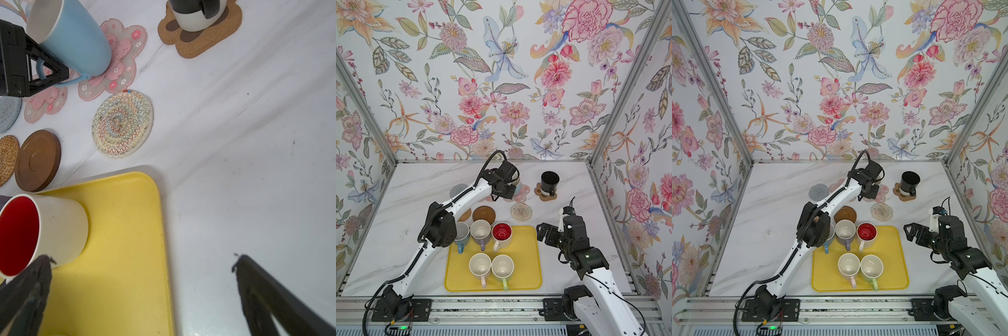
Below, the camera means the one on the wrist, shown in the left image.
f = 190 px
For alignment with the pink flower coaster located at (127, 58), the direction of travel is left.
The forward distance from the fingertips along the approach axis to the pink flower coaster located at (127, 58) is 293 mm.
